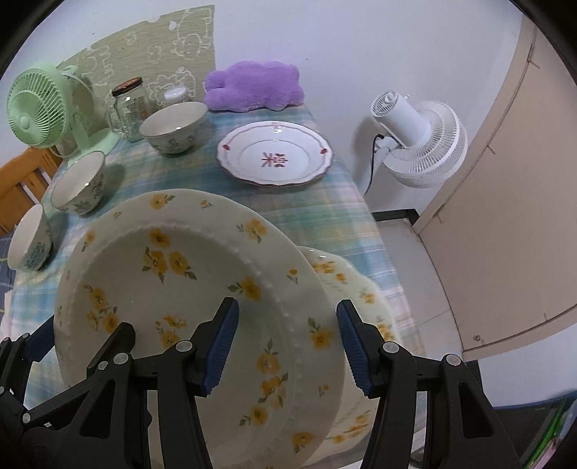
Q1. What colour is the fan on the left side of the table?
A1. Pale green

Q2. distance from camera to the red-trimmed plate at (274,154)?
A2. 34.5 cm

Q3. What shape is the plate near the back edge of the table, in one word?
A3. Oval

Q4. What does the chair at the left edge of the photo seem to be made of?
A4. It seems to be made of wood.

